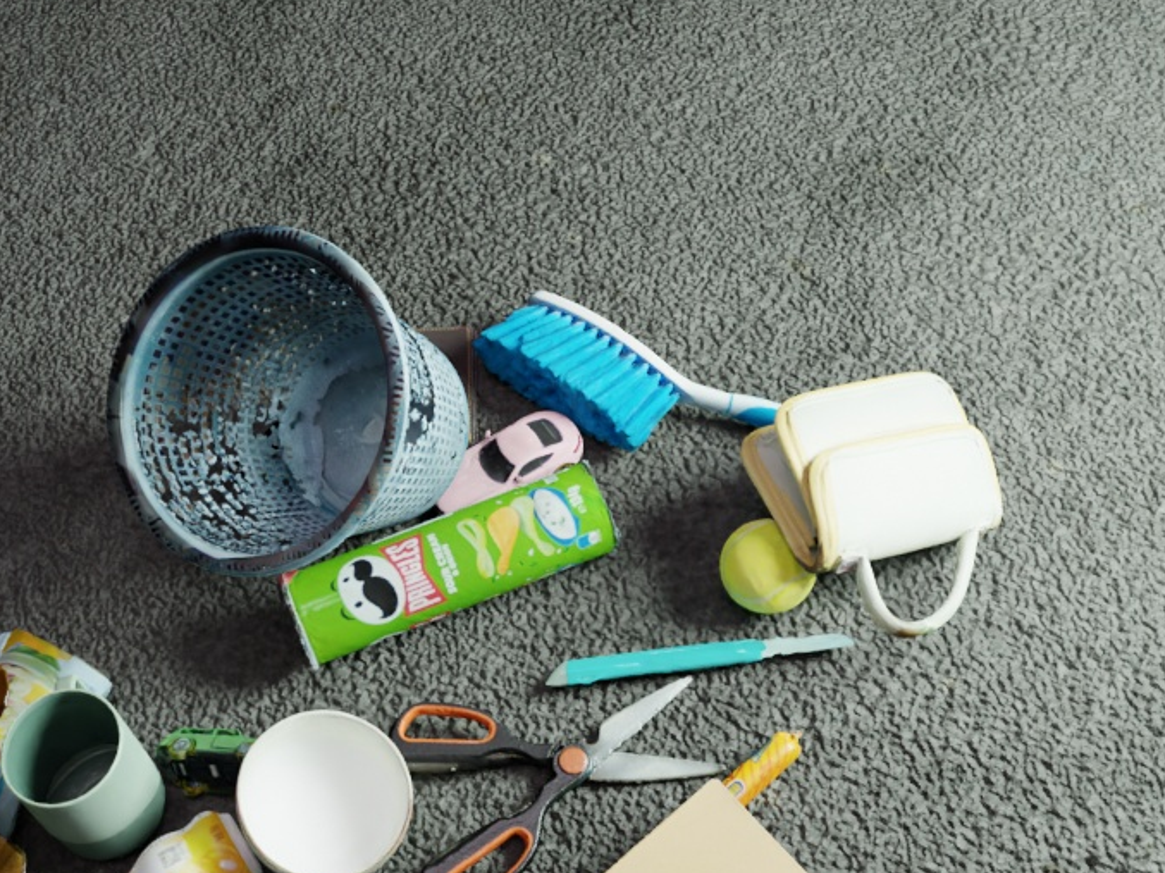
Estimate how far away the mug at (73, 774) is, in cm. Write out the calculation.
Edge pixels: (31, 704), (138, 849)
Physical size ~ 12.1 cm
Apparent size = sqrt((138 - 31)**2 + (849 - 704)**2) = 180 px
Focal length ~ 1580 px
Depth = focal length * physical size / apparent size = 1580 * 12.1 / 180 = 106.2 cm
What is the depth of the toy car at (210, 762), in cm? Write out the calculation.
Edge pixels: (156, 750), (247, 750)
Physical size ~ 6.2 cm
Apparent size = 247 - 156 = 91 px
Depth = focal length * physical size / apparent size = 1580 * 6.2 / 91 = 107.6 cm
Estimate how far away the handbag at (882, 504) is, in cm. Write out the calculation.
Edge pixels: (809, 391), (944, 625)
Physical size ~ 18.1 cm
Apparent size = sqrt((944 - 809)**2 + (625 - 391)**2) = 270 px
Depth = focal length * physical size / apparent size = 1580 * 18.1 / 270 = 105.9 cm
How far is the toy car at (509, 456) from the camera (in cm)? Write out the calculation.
Edge pixels: (437, 503), (583, 447)
Physical size ~ 11.7 cm
Apparent size = sqrt((583 - 437)**2 + (503 - 447)**2) = 156 px
Depth = focal length * physical size / apparent size = 1580 * 11.7 / 156 = 118.5 cm
